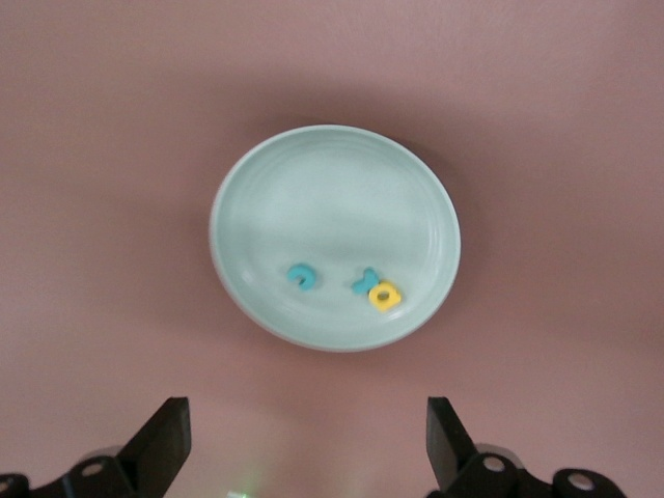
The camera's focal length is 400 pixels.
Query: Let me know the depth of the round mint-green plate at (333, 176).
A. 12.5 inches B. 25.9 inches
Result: A
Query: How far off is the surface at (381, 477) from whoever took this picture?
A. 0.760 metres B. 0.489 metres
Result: B
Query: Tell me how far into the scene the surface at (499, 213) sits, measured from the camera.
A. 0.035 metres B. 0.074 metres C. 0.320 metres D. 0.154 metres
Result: C
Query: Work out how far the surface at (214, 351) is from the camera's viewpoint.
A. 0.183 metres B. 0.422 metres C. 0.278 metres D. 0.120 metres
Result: B
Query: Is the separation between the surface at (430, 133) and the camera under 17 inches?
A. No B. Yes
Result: B
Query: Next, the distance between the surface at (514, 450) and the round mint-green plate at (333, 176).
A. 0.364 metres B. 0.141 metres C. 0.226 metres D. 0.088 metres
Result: A
